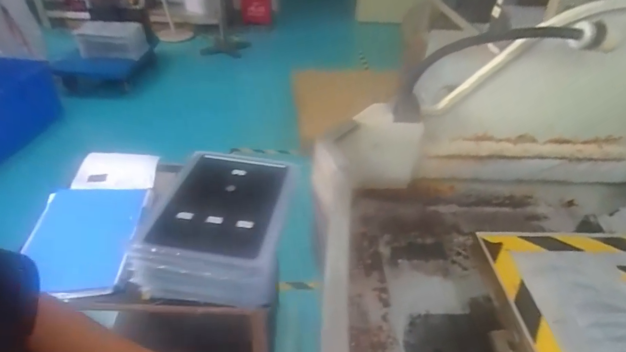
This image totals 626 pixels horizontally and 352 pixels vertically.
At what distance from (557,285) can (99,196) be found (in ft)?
3.447

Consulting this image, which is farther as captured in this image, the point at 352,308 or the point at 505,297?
the point at 352,308

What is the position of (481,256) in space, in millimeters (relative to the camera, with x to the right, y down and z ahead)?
(327, 157, 719)

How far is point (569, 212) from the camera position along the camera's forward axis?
1.108 meters

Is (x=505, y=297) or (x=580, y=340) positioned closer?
(x=580, y=340)

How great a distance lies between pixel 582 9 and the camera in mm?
722

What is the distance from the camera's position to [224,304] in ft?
2.461

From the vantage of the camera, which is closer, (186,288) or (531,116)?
(186,288)

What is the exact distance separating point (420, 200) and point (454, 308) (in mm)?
309

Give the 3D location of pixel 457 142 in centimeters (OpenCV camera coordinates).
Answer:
(36.0, -8.3, 91.9)

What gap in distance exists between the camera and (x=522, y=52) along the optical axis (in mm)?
779

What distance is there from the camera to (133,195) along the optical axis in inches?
38.49

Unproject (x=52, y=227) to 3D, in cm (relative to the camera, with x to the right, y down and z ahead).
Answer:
(-65.8, 13.0, 93.3)

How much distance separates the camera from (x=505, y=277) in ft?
2.232

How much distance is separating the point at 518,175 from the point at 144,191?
0.990m

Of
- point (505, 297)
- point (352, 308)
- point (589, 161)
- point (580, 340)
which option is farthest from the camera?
point (589, 161)

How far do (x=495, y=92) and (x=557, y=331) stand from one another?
0.496 m

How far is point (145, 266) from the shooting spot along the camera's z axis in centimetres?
66.2

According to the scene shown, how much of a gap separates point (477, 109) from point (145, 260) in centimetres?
77.3

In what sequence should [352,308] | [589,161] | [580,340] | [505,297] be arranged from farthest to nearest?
[589,161]
[352,308]
[505,297]
[580,340]

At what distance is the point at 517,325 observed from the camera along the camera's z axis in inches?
24.36

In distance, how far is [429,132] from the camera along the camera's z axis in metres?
0.897

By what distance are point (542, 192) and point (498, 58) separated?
18.37 inches
